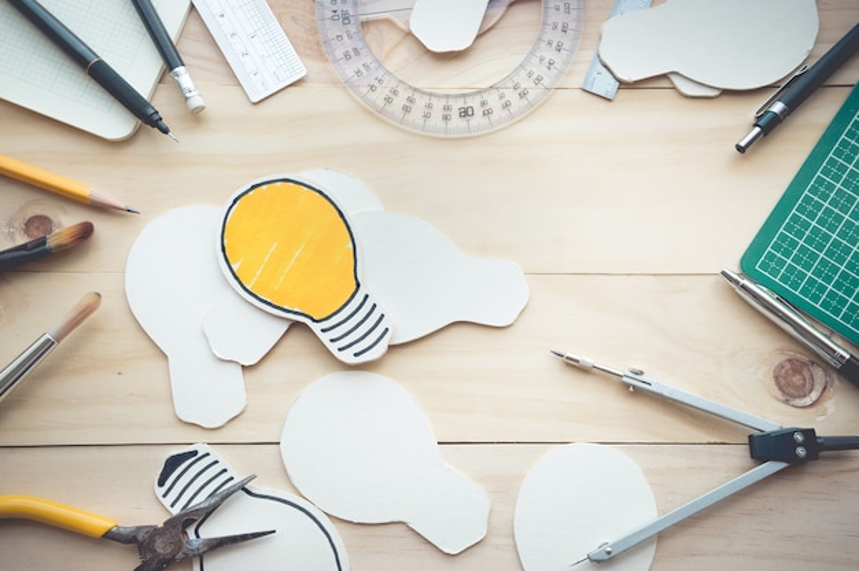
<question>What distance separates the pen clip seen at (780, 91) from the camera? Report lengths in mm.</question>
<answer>around 459 millimeters</answer>
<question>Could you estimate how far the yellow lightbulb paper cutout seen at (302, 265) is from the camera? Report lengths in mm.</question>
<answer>around 451 millimeters</answer>
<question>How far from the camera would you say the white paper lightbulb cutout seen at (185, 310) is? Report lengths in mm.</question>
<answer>around 451 millimeters</answer>
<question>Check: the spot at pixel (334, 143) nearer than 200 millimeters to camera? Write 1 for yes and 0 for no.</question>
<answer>0</answer>
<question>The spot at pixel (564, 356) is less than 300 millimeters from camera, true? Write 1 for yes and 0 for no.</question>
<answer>0</answer>
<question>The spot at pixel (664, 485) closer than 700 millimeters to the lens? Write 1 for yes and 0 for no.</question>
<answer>1</answer>
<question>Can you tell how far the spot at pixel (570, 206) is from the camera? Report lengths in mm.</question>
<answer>around 457 millimeters</answer>
